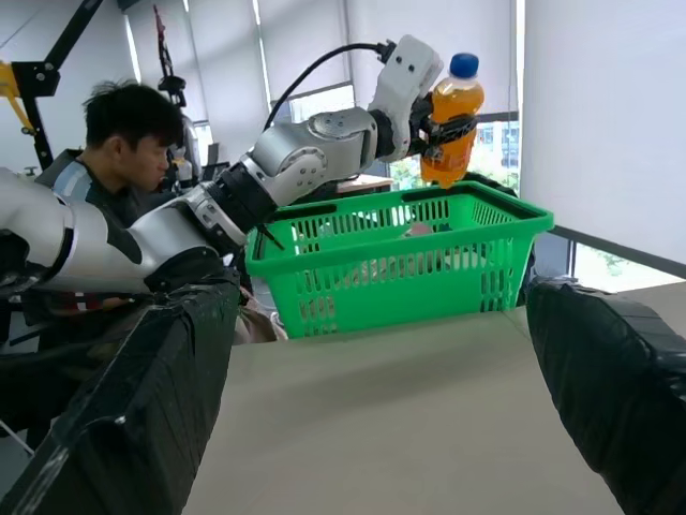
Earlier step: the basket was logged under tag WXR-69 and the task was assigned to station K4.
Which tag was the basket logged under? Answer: Tag WXR-69.
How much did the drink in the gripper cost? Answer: The photo gives no way to tell its price.
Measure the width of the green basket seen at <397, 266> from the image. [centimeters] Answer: 35.1
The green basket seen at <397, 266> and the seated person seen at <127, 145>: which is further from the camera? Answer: seated person
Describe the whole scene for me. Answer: A white and grey robot arm holds a bottle of orange drink with a blue cap above a green plastic basket on a pale tabletop. A dark-haired person is looking down on the left, and behind them are windows with light blinds. Two black-wrapped gripper fingers frame the view at the bottom corners.
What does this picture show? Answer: A robot arm is holding an orange drink bottle over a green basket on a table, with a person nearby.
